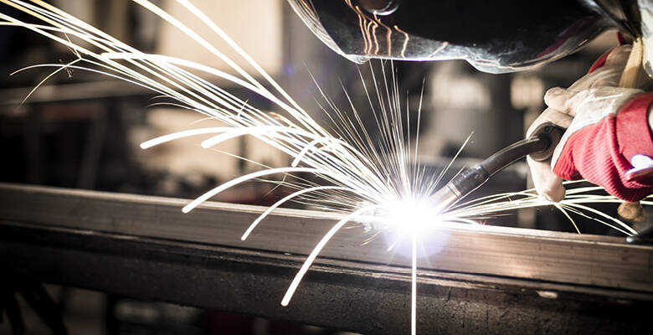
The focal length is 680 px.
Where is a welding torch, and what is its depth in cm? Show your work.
Pixel: (497, 164)
Endpoints: (434, 201), (564, 129)
Span in the image = sqrt((564 - 434)^2 + (201 - 129)^2) = 149 px
Real span: about 17.0 cm
Depth = focal length * real span / span in the image = 680 * 17.0 / 149 = 77.6 cm
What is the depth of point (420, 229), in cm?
84.9
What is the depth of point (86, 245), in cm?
103.2
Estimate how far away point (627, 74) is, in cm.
74.7
